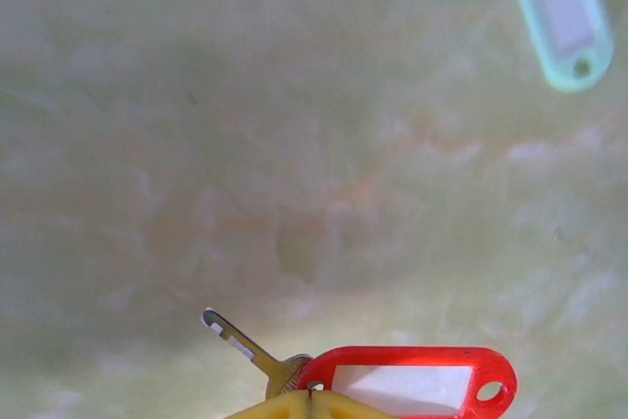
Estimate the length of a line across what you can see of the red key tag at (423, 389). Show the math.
Real span ≈ 4.8 cm
Endpoints: (297, 388), (515, 390)
Span in the image = √((515 - 297)² + (390 - 388)²) = 218 px
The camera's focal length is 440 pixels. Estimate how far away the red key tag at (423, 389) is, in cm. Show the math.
Depth = focal length × real span / span in the image = 440 × 4.8 / 218 = 9.7 cm
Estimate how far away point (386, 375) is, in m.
0.09
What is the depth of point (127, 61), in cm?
12.9
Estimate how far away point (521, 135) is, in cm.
14.6
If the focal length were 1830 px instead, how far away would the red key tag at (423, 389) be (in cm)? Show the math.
Depth = focal length × real span / span in the image = 1830 × 4.8 / 218 = 40.3 cm
